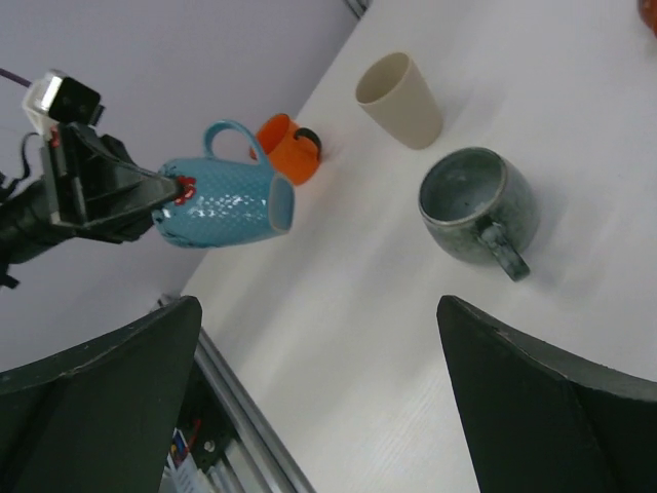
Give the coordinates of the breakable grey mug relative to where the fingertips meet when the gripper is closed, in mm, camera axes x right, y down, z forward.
(142, -44, 176)
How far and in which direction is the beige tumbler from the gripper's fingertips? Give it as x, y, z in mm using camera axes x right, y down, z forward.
(76, -193, 293)
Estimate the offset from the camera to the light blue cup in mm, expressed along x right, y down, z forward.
(-77, -38, 326)
